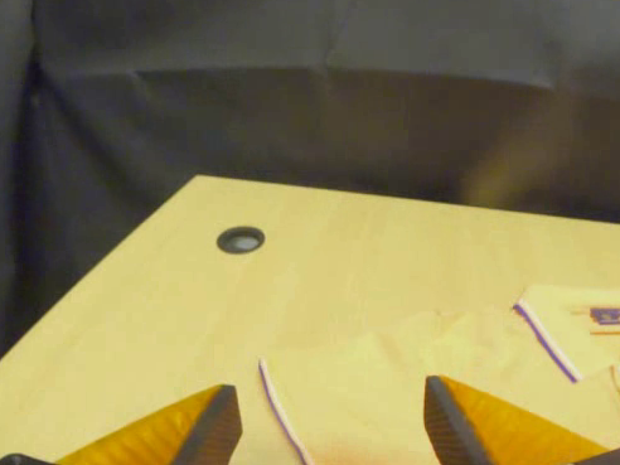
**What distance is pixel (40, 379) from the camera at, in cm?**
The camera is 27.6 cm from pixel (40, 379).

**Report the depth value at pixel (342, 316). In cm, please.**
Somewhere near 35.7 cm.

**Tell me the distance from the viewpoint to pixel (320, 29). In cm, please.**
47.6 cm from the camera.

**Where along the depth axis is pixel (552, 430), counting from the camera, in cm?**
Depth: 9.3 cm.

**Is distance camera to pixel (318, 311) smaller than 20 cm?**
No.

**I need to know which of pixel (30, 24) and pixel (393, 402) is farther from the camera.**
Pixel (30, 24) is deeper.

